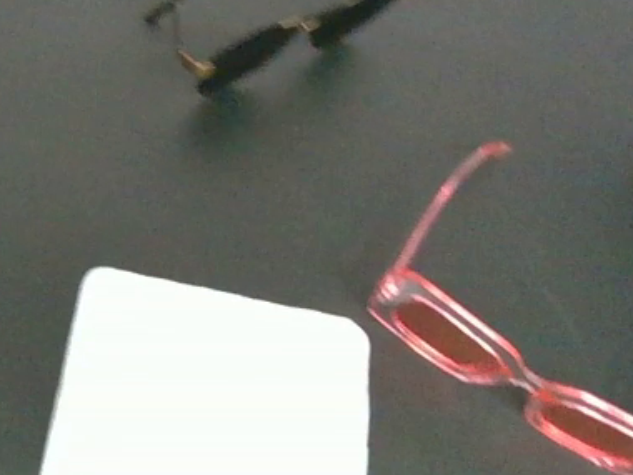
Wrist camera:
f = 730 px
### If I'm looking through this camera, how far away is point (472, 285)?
The camera is 38.9cm from point (472, 285).

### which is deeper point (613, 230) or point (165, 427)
Point (613, 230) is further away.

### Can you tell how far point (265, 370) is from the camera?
32.5cm from the camera.

